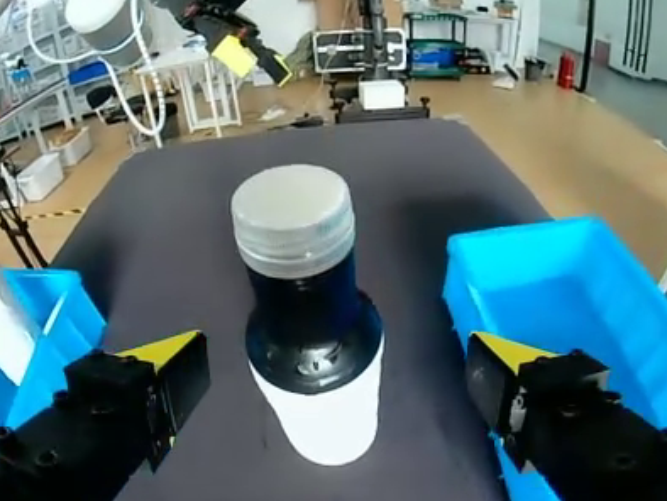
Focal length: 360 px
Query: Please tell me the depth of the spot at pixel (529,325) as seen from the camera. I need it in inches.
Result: 11.1 in
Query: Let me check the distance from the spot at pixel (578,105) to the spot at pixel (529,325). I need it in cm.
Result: 374.6 cm
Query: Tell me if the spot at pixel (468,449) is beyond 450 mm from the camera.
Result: no
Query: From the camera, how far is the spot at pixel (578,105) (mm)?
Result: 2810 mm
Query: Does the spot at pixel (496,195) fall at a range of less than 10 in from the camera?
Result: no
